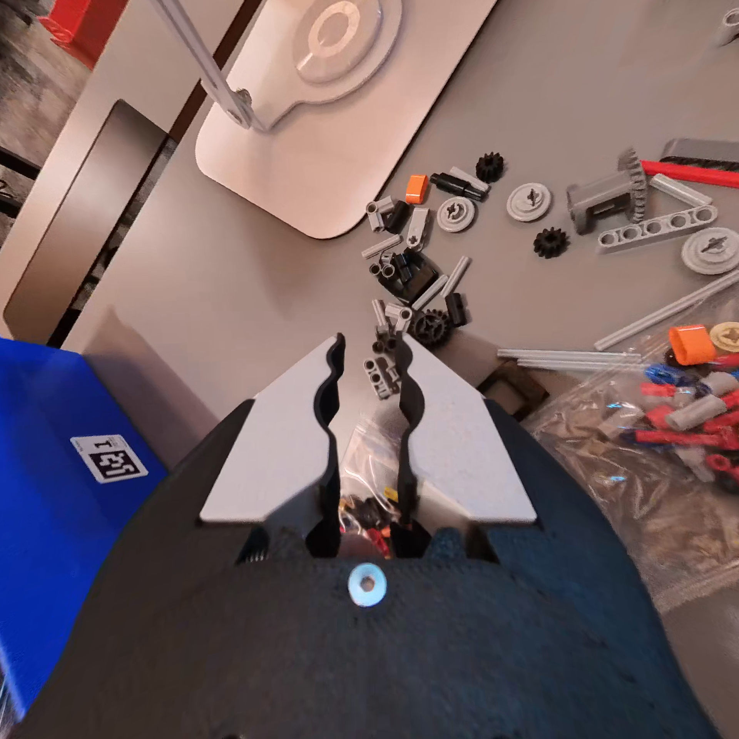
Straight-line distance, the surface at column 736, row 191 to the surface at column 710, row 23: 0.078 m.
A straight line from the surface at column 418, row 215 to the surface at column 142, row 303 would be 0.227 m long.
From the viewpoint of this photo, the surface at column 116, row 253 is 0.270 m away.
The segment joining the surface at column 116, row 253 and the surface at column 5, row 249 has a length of 0.194 m.
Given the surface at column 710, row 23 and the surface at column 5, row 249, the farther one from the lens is the surface at column 5, row 249.
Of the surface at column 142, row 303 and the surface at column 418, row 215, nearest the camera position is the surface at column 418, row 215.
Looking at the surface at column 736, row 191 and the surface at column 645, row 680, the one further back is the surface at column 736, row 191.
